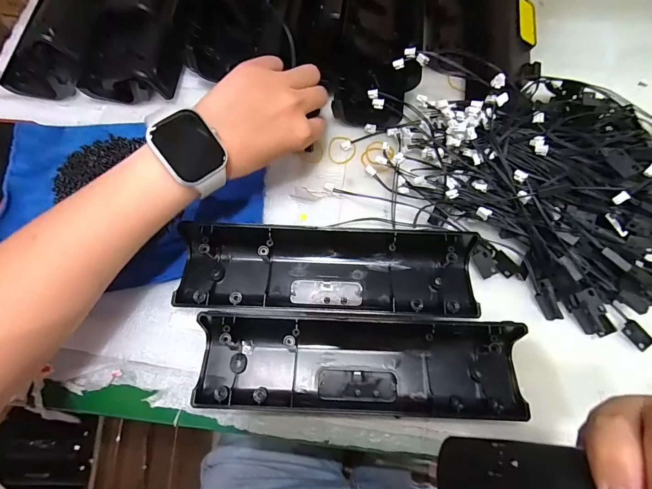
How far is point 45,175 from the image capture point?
1.119ft

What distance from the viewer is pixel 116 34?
35.6cm

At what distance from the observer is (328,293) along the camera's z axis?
0.306 meters

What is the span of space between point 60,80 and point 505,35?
452 millimetres

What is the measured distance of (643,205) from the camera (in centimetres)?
29.0

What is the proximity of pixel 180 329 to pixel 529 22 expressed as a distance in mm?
464

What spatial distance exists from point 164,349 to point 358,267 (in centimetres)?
17.7

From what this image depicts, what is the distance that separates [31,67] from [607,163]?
56.5 centimetres

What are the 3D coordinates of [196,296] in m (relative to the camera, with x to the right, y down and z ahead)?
(-0.107, 0.043, 0.293)

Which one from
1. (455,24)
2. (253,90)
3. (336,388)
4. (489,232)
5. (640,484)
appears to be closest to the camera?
(640,484)

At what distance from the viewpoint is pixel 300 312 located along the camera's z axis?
0.924 ft

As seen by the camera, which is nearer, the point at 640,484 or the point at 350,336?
the point at 640,484

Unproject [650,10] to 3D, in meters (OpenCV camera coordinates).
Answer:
(0.372, -0.268, 0.406)

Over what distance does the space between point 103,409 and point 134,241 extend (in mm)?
170

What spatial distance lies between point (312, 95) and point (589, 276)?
0.879 feet

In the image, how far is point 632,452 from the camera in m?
0.115

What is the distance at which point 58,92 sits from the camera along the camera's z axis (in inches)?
14.36

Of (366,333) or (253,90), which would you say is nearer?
(253,90)

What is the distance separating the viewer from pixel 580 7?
16.61 inches

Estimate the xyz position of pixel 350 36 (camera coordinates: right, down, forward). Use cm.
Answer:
(2.3, -19.4, 32.9)

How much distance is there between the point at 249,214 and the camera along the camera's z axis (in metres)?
0.331

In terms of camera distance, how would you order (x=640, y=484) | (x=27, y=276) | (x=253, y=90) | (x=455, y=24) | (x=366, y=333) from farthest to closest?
1. (x=455, y=24)
2. (x=366, y=333)
3. (x=253, y=90)
4. (x=27, y=276)
5. (x=640, y=484)
